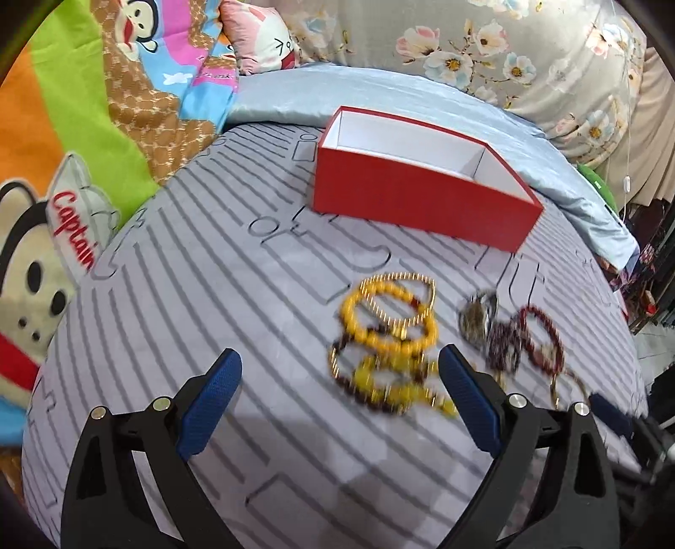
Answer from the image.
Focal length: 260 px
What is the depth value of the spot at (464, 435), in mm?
123 millimeters or so.
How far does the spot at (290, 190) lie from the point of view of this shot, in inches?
10.2 inches.
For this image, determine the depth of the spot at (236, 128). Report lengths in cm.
Roughly 37.7 centimeters from the viewpoint.
